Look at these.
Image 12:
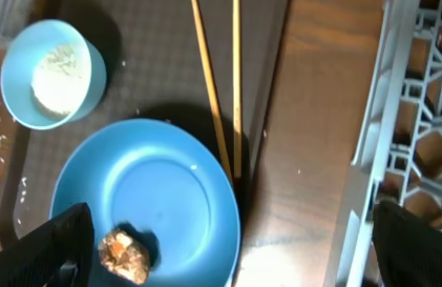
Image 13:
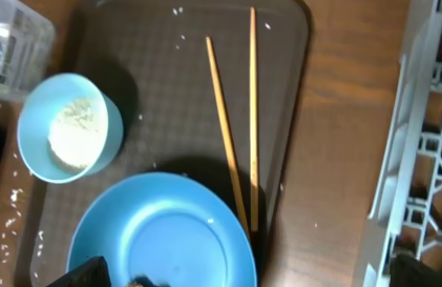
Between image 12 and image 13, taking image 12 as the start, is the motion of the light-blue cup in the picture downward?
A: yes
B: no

A

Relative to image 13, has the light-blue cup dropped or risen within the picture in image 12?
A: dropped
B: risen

B

